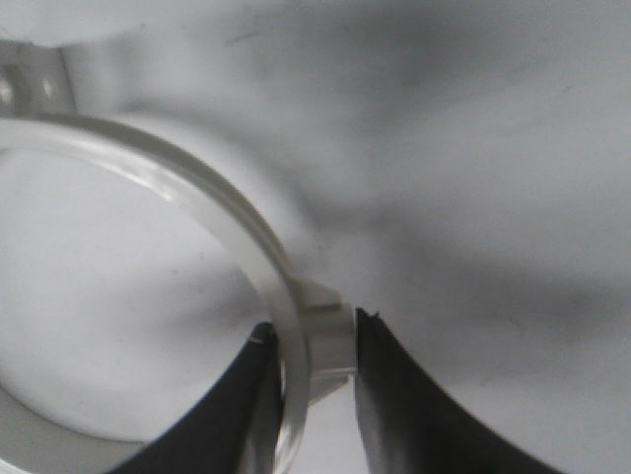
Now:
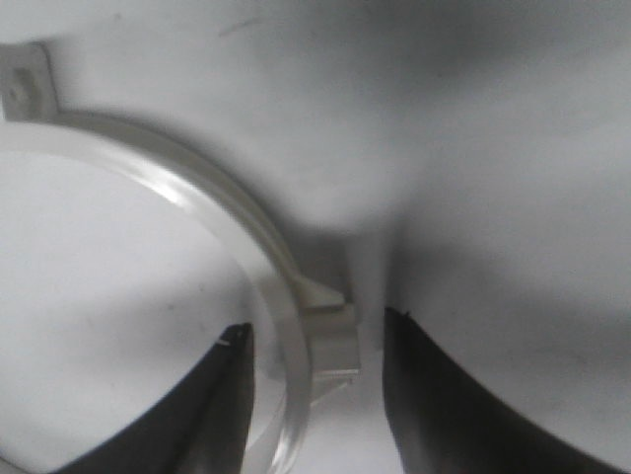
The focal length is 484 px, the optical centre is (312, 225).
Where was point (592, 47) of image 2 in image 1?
[527, 64]
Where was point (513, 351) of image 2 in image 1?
[465, 317]
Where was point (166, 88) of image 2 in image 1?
[178, 87]
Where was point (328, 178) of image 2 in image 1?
[312, 166]
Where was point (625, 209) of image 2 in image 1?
[556, 198]
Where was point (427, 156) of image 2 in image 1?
[394, 150]
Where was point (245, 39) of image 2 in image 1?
[245, 49]
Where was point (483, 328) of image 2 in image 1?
[440, 297]
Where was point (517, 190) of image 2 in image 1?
[467, 179]
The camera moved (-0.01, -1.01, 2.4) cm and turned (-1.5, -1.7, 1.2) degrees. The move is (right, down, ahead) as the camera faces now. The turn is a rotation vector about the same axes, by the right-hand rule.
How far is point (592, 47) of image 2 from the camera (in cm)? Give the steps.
Match in image 1: (527, 64)
Lens distortion: small
With the camera's turn undone = (527, 64) rotated by (1.5, 1.7, -1.2) degrees = (543, 43)
Parallax in x = 543 - 592 = -49 px
Pixels from centre = 543 - 312 = 231 px
Depth = (focal length * move right - pixels from centre * move ahead) / parallax = (484 * (-0.01) - 231 * 2.4) / (-49) = (-4.84 - 554.4) / (-49) = -559.24 / (-49) = 11.4 cm
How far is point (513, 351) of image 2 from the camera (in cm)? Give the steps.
Match in image 1: (465, 317)
Lens distortion: small
With the camera's turn undone = (465, 317) rotated by (1.5, 1.7, -1.2) degrees = (482, 301)
Parallax in y = 301 - 351 = -50 px
Pixels from centre = 301 - 225 = 76 px
Depth = (focal length * move down - pixels from centre * move ahead) / parallax = (484 * (-1.01) - 76 * 2.4) / (-50) = (-488.84 - 182.4) / (-50) = -671.24 / (-50) = 13.4 cm
